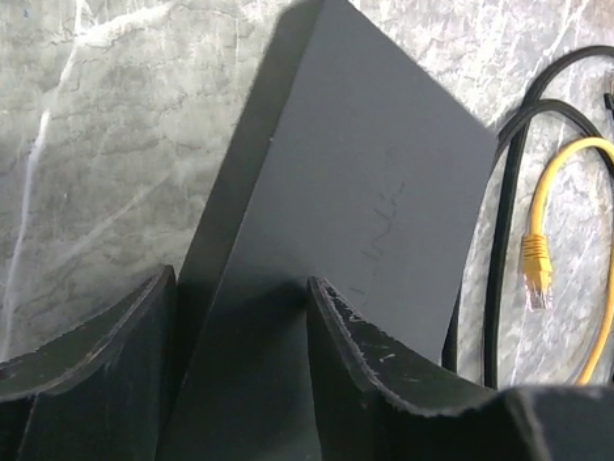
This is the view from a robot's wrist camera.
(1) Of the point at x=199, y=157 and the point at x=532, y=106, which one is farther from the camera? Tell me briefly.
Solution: That would be the point at x=532, y=106.
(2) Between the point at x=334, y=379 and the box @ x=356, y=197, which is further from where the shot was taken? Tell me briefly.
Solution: Looks like the box @ x=356, y=197.
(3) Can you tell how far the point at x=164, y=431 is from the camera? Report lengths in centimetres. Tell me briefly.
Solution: The camera is 12.6 centimeters from the point at x=164, y=431.
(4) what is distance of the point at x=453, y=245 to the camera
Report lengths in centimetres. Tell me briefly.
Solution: Maybe 19.2 centimeters.
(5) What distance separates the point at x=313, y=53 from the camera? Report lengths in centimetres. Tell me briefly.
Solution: Depth: 15.1 centimeters.
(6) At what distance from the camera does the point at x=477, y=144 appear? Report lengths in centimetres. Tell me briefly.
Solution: About 19.9 centimeters from the camera.
